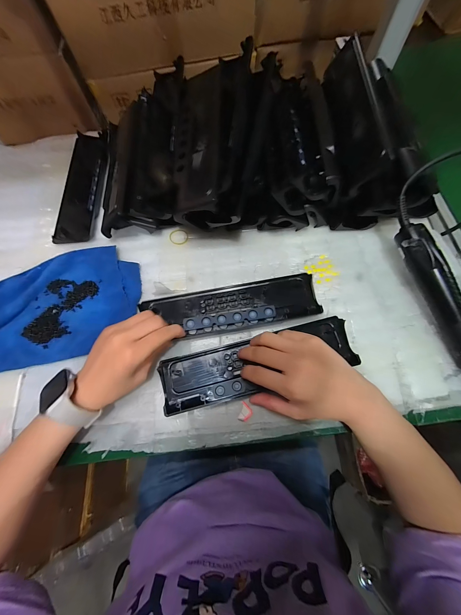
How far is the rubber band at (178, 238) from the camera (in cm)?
39.8
